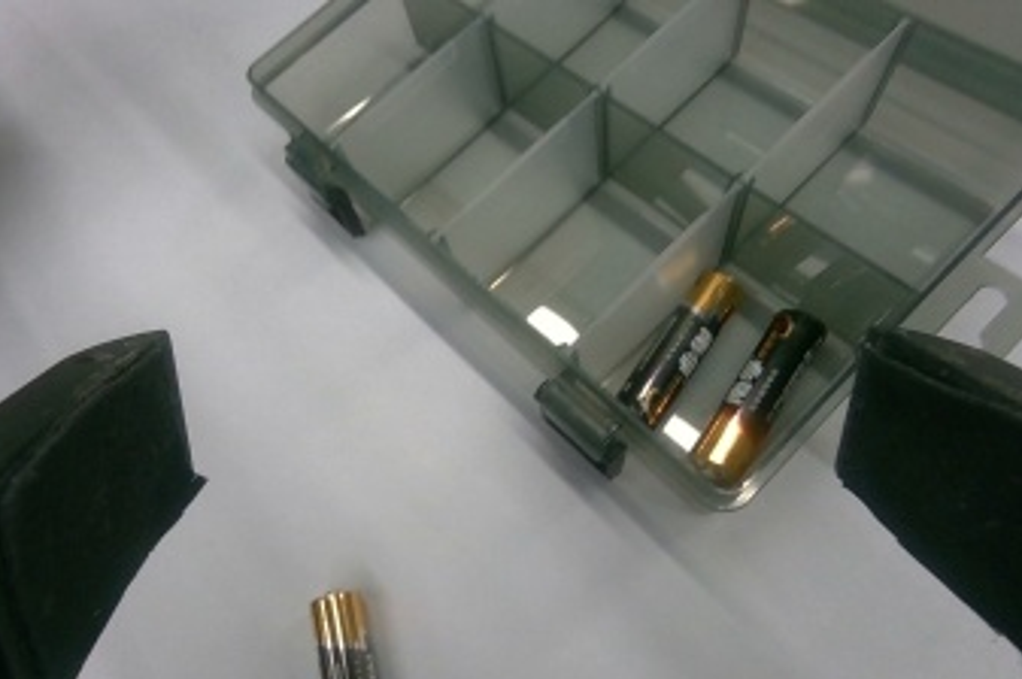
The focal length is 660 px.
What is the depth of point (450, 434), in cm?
19.8
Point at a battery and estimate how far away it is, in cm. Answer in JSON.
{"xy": [735, 438], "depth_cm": 16.8}
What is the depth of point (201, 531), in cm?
20.4
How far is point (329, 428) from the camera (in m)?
0.207
